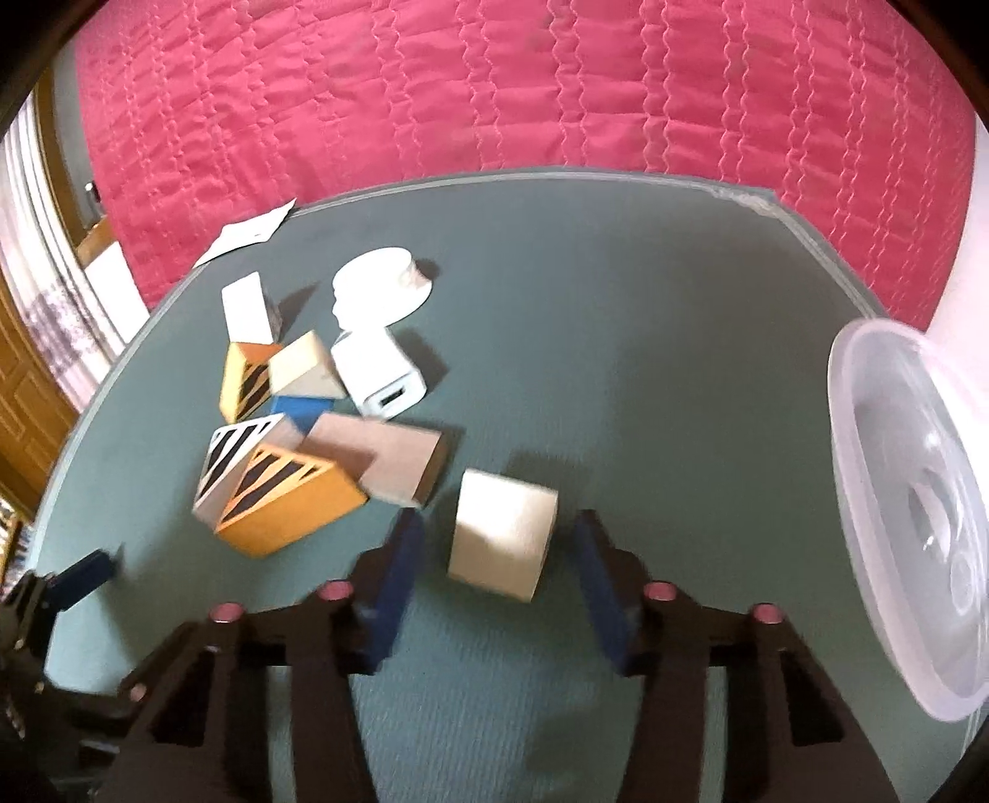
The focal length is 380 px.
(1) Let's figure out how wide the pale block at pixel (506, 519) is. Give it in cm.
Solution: 3.0
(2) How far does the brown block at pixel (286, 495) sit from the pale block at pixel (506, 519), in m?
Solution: 0.076
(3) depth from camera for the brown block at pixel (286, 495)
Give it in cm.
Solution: 11.7
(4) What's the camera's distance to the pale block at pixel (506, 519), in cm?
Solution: 11.2
